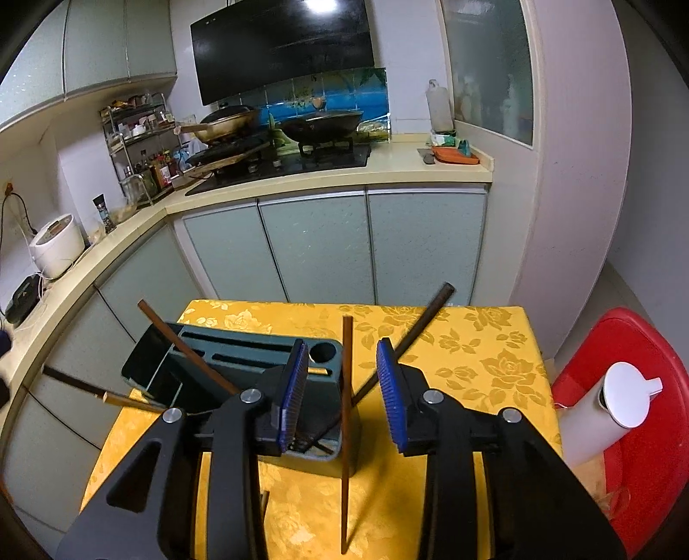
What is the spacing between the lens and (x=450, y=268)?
902 millimetres

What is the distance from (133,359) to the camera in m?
0.197

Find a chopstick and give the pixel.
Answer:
[346, 413]

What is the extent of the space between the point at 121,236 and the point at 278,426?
3.482ft

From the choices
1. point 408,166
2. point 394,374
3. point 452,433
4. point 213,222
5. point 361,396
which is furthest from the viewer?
point 213,222

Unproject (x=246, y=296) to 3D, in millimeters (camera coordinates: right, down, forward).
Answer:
(-430, 60, 1139)

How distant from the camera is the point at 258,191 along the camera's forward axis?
81.0cm

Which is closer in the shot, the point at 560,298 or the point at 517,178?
the point at 517,178

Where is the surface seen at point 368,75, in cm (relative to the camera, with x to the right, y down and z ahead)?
(12.1, -96.1, 94.6)

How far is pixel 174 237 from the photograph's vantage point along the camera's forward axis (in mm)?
962

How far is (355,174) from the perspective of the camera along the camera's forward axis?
0.743 metres

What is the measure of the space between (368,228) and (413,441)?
32.34 inches

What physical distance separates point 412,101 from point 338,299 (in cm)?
98.0

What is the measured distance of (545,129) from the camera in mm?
339

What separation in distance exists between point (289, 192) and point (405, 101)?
29.60 inches

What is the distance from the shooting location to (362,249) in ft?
2.970

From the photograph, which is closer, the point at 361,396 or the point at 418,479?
the point at 361,396

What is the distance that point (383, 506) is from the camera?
0.202 metres
